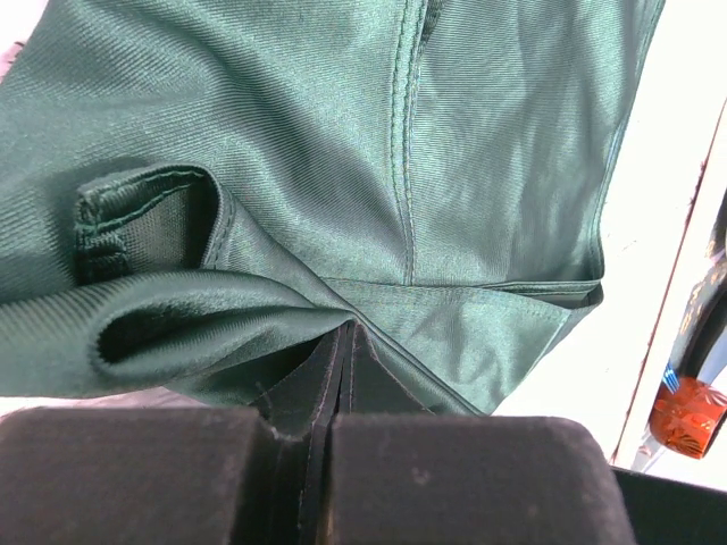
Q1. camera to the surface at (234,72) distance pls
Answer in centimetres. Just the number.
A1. 10

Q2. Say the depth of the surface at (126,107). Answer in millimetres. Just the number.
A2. 91

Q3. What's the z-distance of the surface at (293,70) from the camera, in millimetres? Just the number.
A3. 113

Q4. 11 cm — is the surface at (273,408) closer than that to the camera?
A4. yep

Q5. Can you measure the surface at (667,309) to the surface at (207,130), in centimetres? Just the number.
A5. 45

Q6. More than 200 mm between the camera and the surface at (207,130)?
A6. nope

